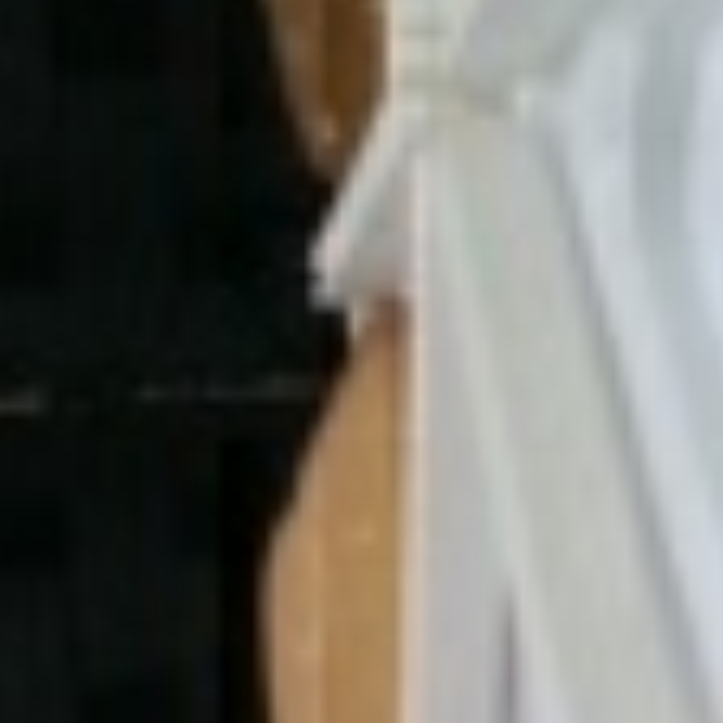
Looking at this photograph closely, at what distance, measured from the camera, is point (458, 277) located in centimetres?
17.3

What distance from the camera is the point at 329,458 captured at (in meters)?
0.28

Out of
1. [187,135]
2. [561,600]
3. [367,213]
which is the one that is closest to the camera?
[561,600]

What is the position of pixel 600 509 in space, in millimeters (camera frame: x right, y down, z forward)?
(19, 12, 155)

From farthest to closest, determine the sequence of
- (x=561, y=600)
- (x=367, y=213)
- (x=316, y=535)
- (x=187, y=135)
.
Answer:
(x=187, y=135), (x=316, y=535), (x=367, y=213), (x=561, y=600)

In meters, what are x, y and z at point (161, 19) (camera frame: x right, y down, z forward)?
(-0.062, -0.108, 0.635)

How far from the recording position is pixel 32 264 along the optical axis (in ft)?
2.19

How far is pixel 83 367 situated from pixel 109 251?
0.04 metres

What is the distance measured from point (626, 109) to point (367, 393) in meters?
0.10

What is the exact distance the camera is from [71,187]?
0.66 metres

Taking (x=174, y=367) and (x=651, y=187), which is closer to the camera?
(x=651, y=187)

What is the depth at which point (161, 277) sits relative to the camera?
675mm

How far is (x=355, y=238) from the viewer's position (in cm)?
24.3

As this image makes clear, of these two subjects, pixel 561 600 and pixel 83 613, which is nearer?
pixel 561 600

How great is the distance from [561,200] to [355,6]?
0.13 m

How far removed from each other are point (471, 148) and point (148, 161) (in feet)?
1.59

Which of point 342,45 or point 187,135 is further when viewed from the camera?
point 187,135

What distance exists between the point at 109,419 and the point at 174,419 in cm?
2.2

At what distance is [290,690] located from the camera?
30.3cm

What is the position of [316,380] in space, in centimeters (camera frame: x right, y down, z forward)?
(-1.6, 0.7, 69.1)

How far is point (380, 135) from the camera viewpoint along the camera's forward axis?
8.54 inches

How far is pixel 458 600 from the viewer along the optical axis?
20.9 centimetres
